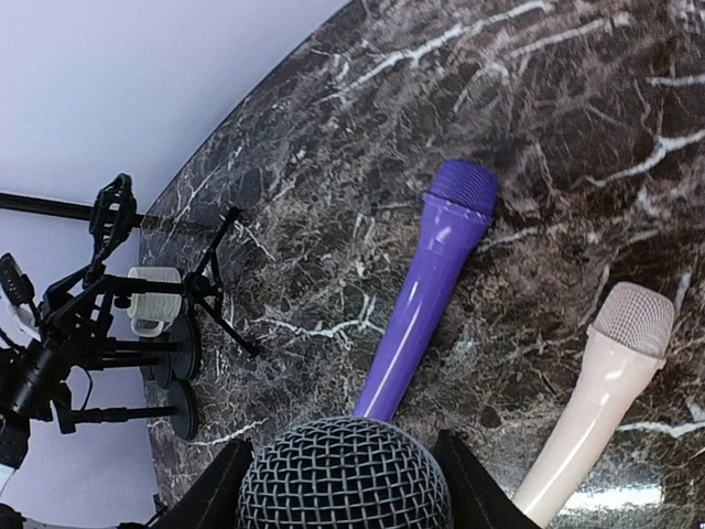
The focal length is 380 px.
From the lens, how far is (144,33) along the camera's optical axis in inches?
15.81

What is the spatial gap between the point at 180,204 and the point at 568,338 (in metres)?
0.675

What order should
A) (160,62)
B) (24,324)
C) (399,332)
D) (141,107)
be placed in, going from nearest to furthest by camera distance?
1. (399,332)
2. (24,324)
3. (160,62)
4. (141,107)

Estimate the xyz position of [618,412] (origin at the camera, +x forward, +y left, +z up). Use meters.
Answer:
(0.152, -0.145, -0.078)

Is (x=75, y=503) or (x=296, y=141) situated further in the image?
(x=75, y=503)

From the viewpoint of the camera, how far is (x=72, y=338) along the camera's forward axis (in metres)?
0.326

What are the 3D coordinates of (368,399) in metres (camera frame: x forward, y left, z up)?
(0.278, -0.020, -0.103)

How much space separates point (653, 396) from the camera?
16.1 cm

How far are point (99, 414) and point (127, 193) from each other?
1.209 ft

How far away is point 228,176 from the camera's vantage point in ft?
1.771

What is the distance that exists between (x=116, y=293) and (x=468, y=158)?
1.305 feet

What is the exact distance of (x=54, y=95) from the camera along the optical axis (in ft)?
1.476

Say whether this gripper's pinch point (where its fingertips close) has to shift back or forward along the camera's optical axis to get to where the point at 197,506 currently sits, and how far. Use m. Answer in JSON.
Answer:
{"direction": "back", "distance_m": 0.030}

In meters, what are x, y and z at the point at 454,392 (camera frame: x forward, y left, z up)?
(0.260, -0.083, -0.094)

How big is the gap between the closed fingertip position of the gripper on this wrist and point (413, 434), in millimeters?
211

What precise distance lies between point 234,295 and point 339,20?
381 millimetres

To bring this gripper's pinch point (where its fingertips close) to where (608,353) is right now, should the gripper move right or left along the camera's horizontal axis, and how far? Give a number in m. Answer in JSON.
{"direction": "right", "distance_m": 0.132}

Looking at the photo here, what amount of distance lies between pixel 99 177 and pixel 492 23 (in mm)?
811

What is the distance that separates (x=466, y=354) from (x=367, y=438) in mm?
195

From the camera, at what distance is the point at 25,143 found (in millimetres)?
532

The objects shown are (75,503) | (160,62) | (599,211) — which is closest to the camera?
(599,211)

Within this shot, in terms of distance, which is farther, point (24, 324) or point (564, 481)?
point (24, 324)

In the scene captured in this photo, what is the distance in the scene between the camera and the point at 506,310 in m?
0.240

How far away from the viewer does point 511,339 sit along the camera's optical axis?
0.769 feet

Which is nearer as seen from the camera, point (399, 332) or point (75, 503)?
point (399, 332)

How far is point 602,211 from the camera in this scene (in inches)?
7.78

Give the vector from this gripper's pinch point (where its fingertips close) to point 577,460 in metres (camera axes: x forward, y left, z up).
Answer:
(0.069, -0.130, -0.056)
